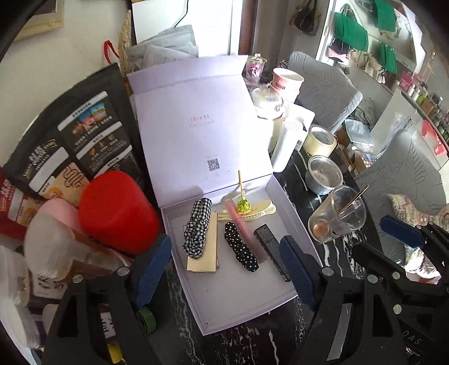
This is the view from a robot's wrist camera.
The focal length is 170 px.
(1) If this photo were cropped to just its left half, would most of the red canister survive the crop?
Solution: yes
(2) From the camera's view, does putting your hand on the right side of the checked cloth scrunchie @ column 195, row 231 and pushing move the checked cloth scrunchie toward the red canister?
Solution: yes
